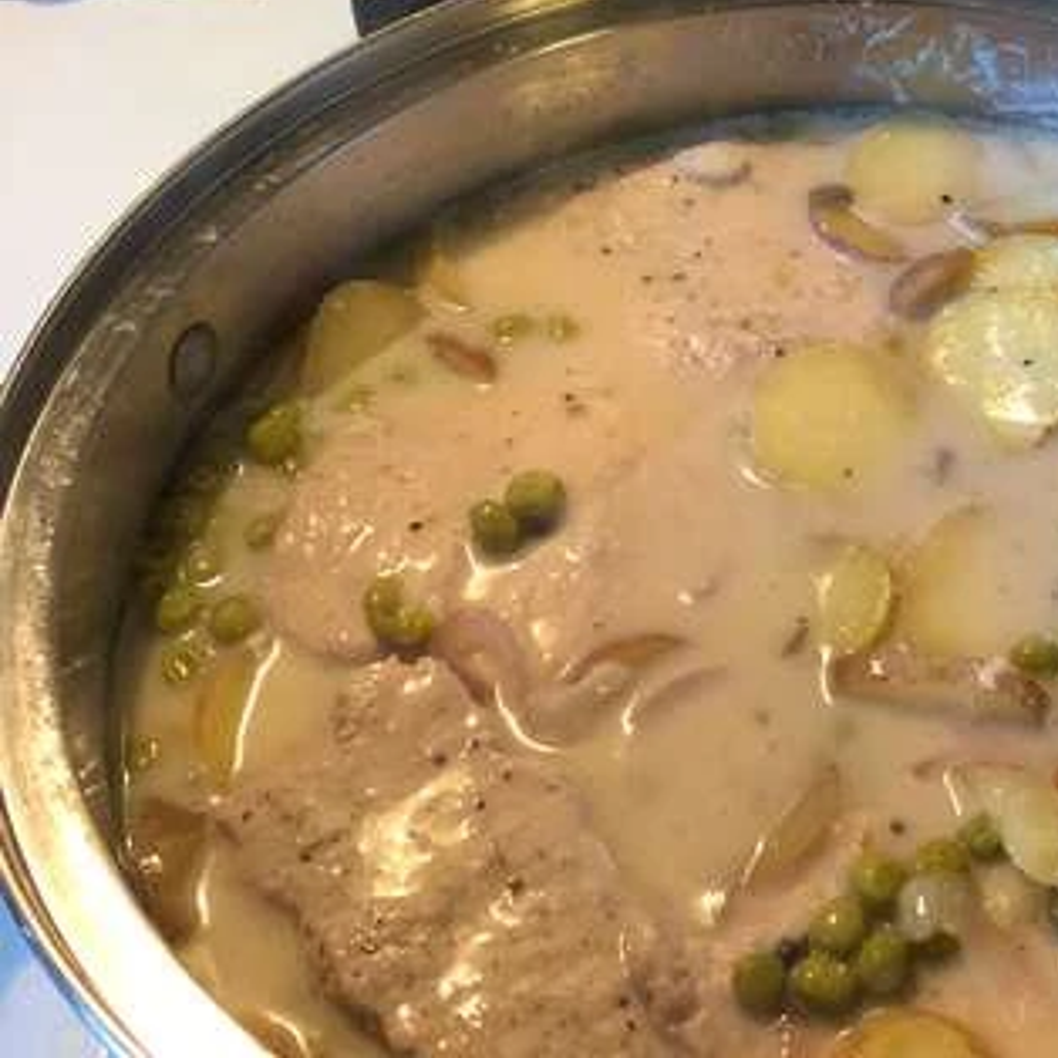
> Okay, and how long is the sliced mushroom at <941, 685>? Roughly is fine.
40 millimetres
> So how far away from us is the sliced mushroom at <941, 685> in this picture? Roughly is fine.
568 millimetres
